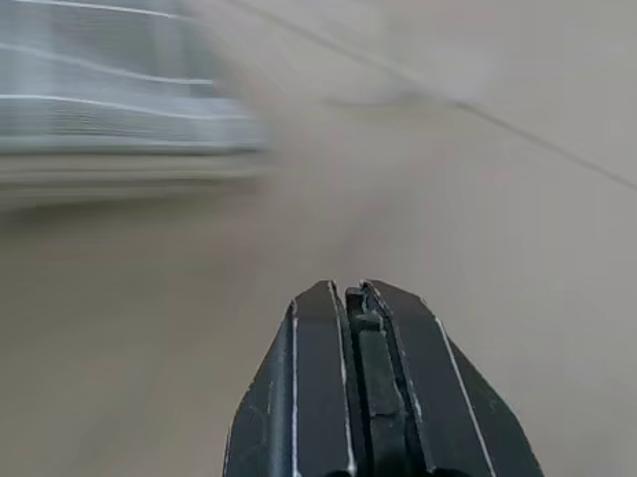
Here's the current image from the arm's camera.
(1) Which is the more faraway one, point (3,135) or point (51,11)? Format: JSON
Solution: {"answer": "point (51,11)"}
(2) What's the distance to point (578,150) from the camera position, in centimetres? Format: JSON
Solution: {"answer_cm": 20.0}
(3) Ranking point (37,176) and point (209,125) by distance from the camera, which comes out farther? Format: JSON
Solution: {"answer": "point (209,125)"}
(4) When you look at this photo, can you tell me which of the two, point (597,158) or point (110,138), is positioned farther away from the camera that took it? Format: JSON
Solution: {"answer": "point (597,158)"}
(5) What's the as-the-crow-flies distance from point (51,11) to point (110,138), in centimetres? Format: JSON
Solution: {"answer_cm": 6.9}
